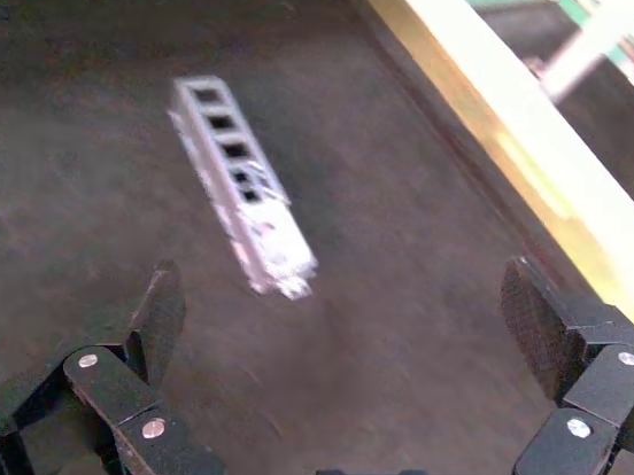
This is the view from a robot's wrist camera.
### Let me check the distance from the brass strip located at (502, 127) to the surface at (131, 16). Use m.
0.301 m.

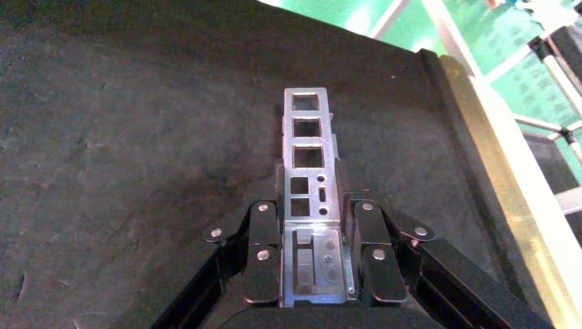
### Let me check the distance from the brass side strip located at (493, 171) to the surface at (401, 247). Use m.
0.268 m.

